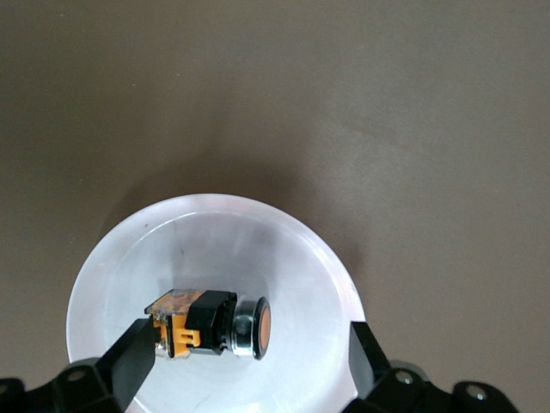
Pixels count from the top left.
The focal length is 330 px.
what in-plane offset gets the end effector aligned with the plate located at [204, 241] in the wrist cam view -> left 3.5 cm; up 3.3 cm
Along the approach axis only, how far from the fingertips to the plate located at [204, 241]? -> ~5.3 cm
